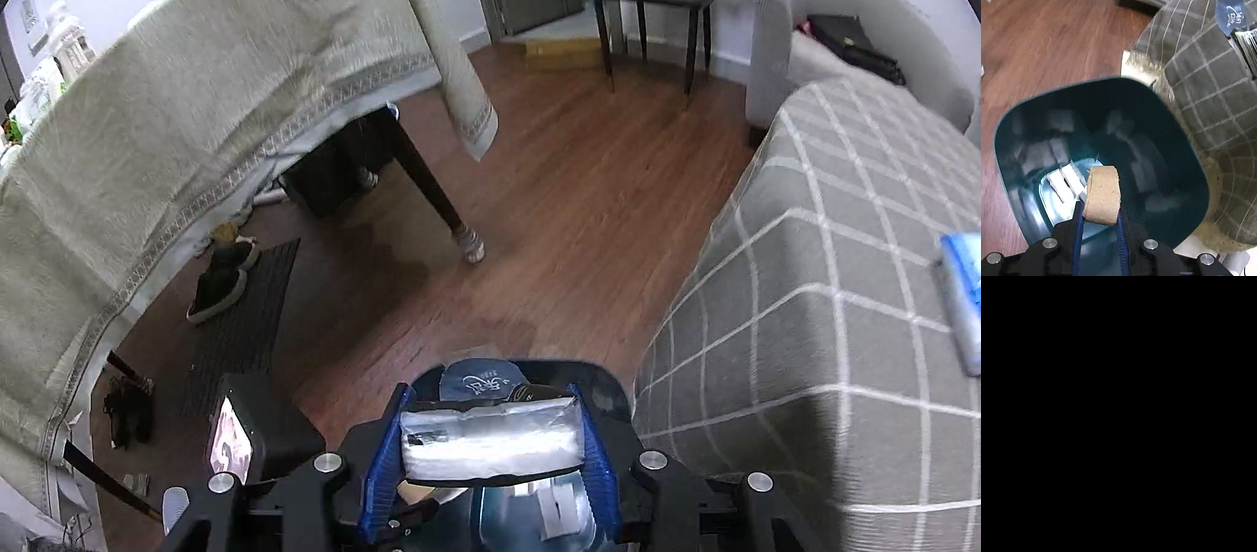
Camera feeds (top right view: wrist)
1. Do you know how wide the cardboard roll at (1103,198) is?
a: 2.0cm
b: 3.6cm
a
